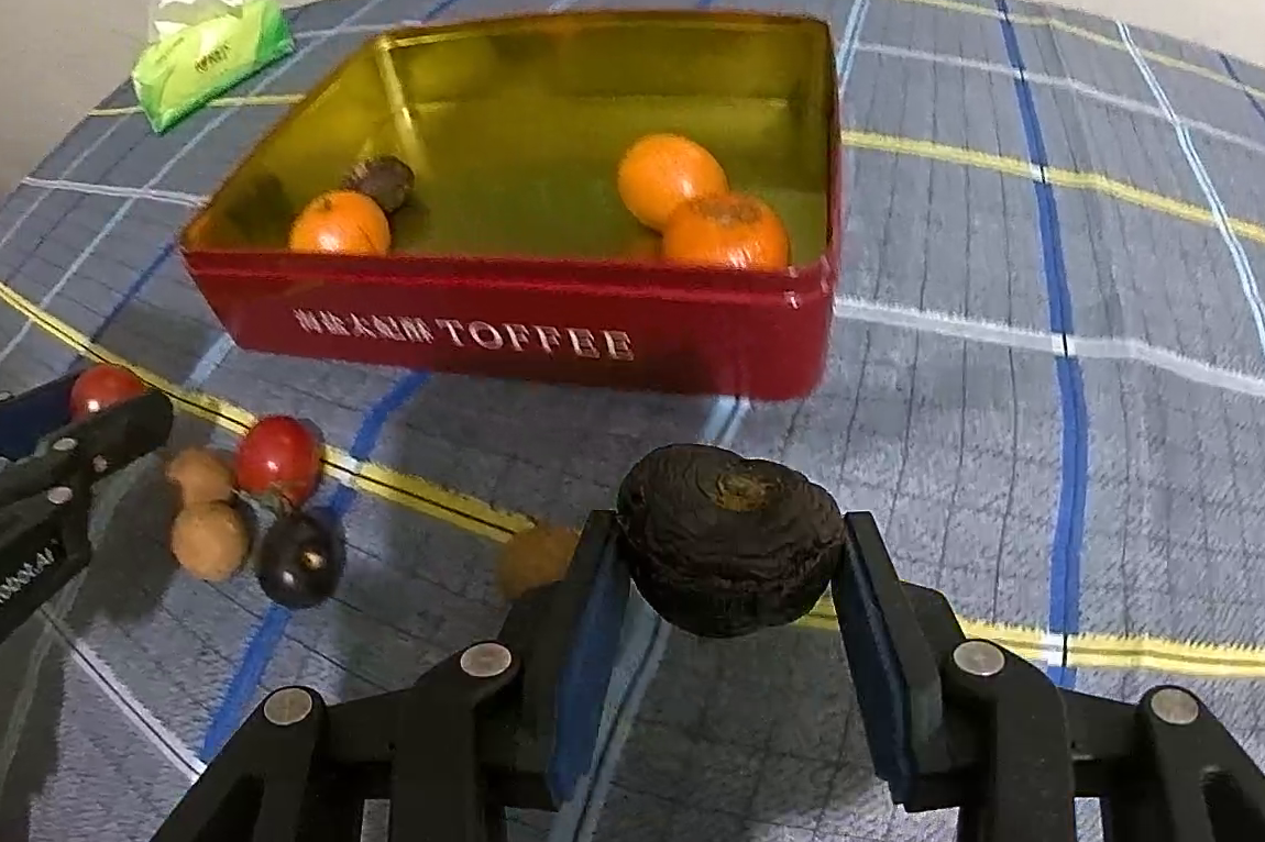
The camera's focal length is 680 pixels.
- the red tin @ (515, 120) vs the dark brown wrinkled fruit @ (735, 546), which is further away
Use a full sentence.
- Of the pair the red tin @ (515, 120) and the dark brown wrinkled fruit @ (735, 546), the one farther out is the red tin.
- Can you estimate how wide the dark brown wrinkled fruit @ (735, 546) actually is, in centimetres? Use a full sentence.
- The span of the dark brown wrinkled fruit @ (735, 546) from edge to edge is 4 centimetres.
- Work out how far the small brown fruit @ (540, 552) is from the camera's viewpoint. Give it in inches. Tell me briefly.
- The depth of the small brown fruit @ (540, 552) is 6 inches.
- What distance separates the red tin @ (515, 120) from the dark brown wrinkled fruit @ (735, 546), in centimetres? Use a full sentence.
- The Euclidean distance from the red tin @ (515, 120) to the dark brown wrinkled fruit @ (735, 546) measures 28 centimetres.
